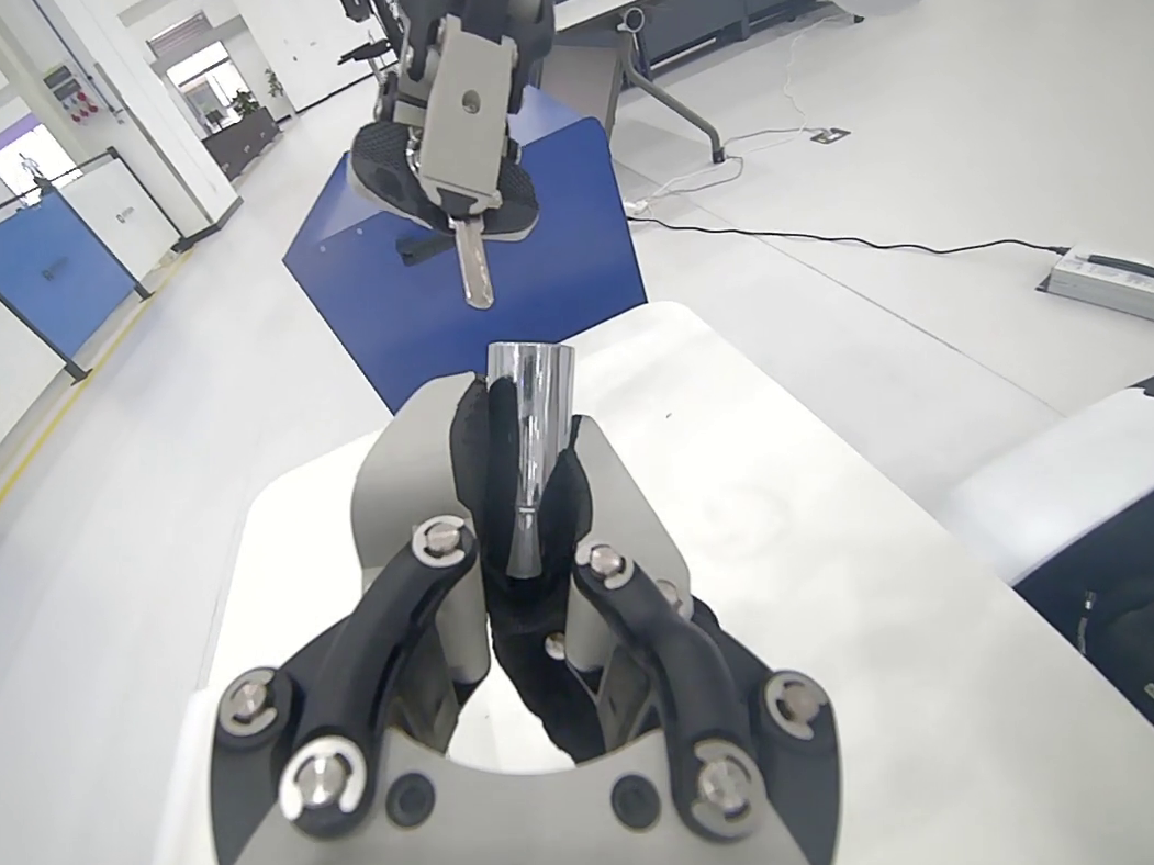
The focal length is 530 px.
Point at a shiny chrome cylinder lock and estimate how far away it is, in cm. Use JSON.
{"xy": [528, 413], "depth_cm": 11.7}
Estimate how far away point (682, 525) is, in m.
0.417
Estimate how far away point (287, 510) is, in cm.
62.3
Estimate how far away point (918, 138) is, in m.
1.904
